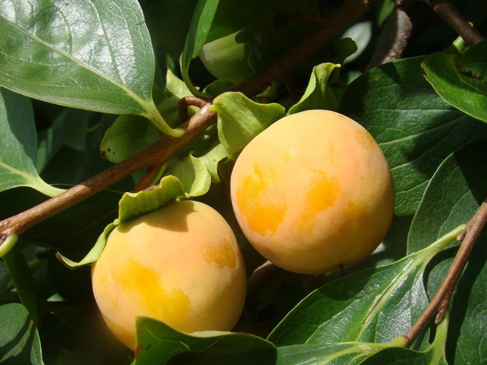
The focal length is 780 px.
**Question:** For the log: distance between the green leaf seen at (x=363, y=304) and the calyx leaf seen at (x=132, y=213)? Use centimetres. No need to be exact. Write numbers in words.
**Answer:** Nine centimetres.

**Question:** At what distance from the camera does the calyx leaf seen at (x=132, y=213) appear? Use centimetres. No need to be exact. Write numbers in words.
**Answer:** Twenty-eight centimetres.

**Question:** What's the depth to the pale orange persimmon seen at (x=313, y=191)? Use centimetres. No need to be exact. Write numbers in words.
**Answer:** Twenty-six centimetres.

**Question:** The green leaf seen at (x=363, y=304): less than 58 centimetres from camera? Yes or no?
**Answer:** Yes.

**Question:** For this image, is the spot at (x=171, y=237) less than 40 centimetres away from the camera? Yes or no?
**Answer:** Yes.

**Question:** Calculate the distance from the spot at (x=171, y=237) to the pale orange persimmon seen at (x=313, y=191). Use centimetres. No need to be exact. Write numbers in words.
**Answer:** Five centimetres.

